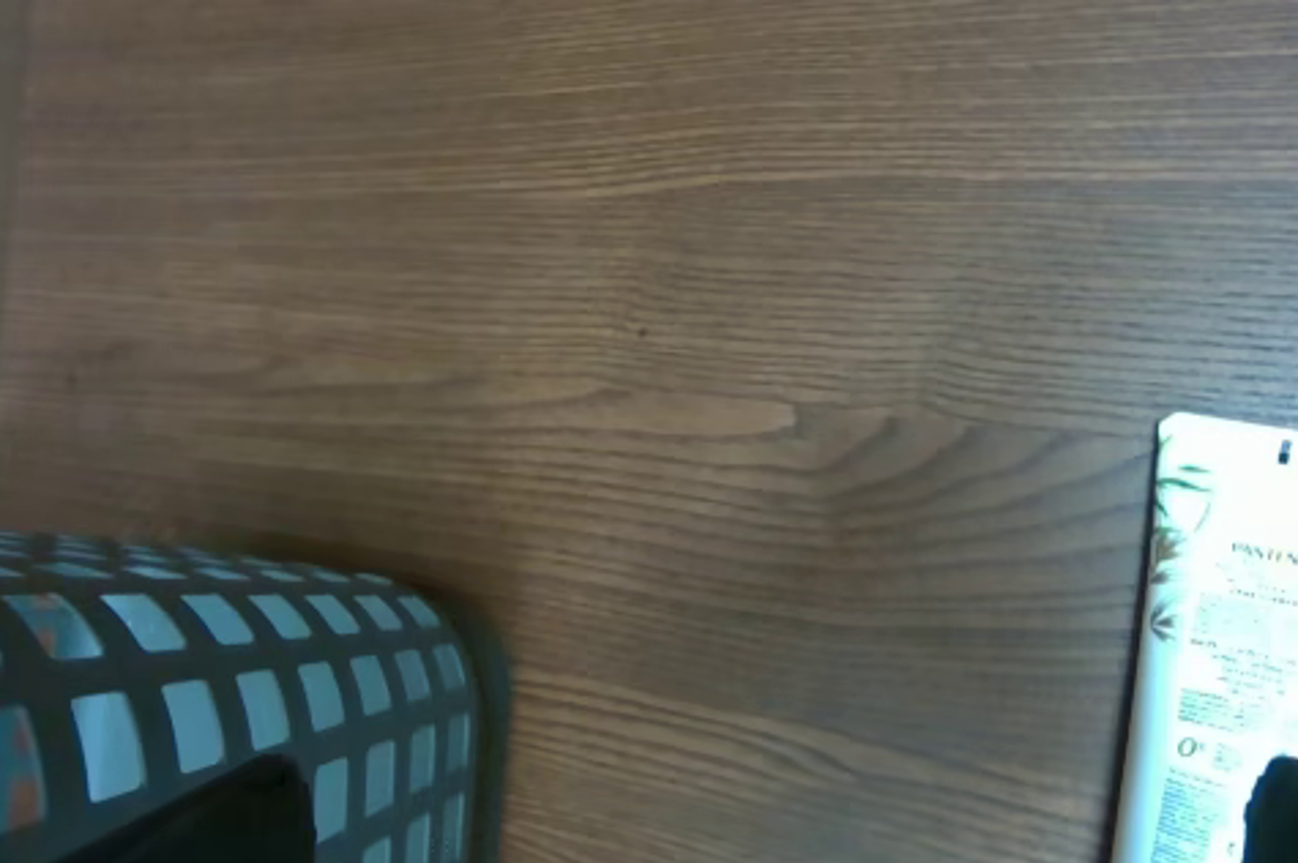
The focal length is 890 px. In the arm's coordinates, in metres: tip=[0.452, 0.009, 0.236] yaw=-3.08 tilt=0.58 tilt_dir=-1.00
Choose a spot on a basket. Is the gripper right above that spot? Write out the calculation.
Basket: pixel (192, 714)
Going straight down, the gripper lands at: (963, 616)
Error right in the picture ≈ -0.173 m
Error up in the picture ≈ -0.017 m
Picture right, in the arm's axes = (cos(yaw), sin(yaw)) = (cos(-3.08), sin(-3.08)) = (-0.998, -0.062)
Picture up, in the arm's axes = (-sin(yaw), cos(yaw)) = (0.062, -0.998)
Move = error right * picture right + error up * picture up = -0.173 * (-0.998, -0.062) + (-0.017) * (0.062, -0.998) = (0.172, 0.028) m
Target = tip + move = (0.452, 0.009) + (0.172, 0.028) = (0.624, 0.037) m
Length of the move = sqrt(0.172^2 + 0.028^2) = 0.174 m
Lined up (within 0.02 m)? 0.174 >= 0.02, so no
